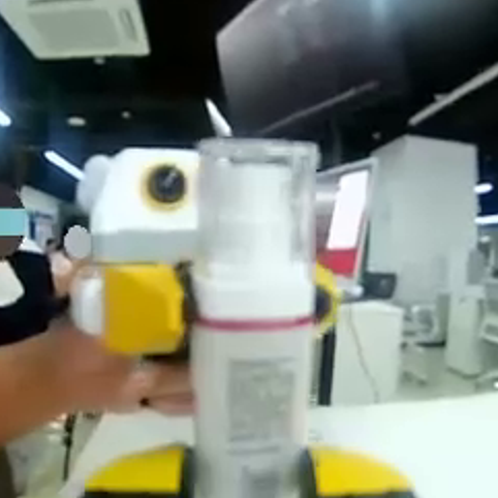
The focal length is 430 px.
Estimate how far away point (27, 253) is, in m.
1.03
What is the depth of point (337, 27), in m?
0.71
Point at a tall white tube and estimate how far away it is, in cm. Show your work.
Location: (253, 273)
Edges: (190, 347), (310, 350)
Apparent span = sqrt((310 - 190)**2 + (350 - 347)**2) = 120 px
Actual span ~ 2.8 cm
Distance = focal length * actual span / apparent span = 430 * 2.8 / 120 = 10.0 cm
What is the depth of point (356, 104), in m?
0.72
